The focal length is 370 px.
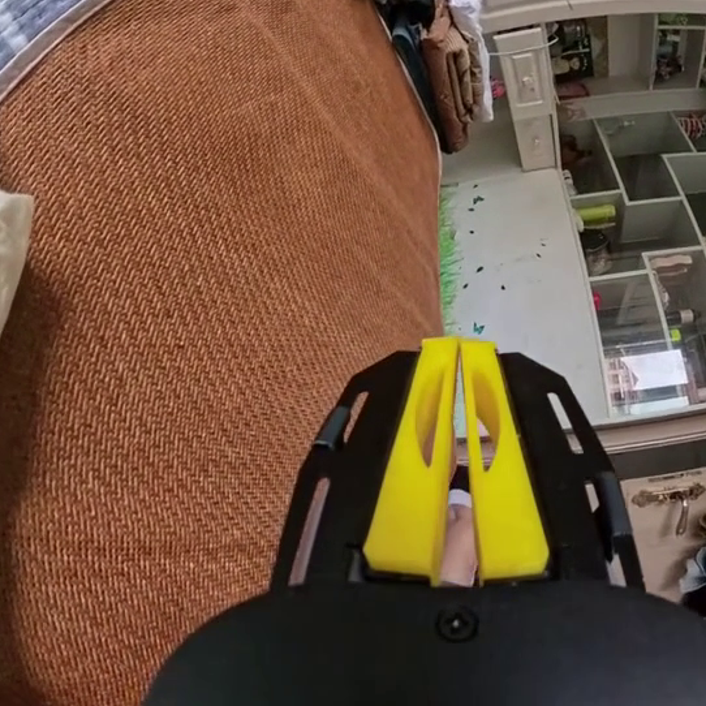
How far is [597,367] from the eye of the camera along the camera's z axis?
2.261 m

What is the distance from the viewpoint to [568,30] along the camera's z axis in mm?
2212

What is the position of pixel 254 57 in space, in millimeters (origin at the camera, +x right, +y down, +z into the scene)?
(-202, -481, 500)

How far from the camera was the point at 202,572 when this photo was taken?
33.8 cm

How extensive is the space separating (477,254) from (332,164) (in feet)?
8.908

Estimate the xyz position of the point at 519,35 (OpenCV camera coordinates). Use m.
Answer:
(0.983, -2.245, 1.783)

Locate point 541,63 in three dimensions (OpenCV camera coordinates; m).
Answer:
(1.215, -2.152, 1.907)

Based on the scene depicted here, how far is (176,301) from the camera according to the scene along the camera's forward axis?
395mm

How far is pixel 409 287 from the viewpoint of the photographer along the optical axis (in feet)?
3.330

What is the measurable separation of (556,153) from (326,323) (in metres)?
3.375

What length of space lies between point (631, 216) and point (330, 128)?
3383mm

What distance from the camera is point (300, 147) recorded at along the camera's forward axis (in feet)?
2.031

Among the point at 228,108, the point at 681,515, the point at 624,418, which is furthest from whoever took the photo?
the point at 624,418

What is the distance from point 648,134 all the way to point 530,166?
1770 millimetres

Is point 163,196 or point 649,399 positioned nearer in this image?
point 163,196

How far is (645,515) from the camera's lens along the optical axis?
1.610 m

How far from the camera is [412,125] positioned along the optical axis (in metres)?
1.221

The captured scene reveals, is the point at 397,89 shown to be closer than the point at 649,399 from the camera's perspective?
Yes

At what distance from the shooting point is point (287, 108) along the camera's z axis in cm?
58.3

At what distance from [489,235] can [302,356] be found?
9.989 ft

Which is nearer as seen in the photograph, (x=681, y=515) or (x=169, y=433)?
(x=169, y=433)

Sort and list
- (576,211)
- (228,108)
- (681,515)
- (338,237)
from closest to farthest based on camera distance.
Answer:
(228,108) → (338,237) → (681,515) → (576,211)

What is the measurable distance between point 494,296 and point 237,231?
2776mm
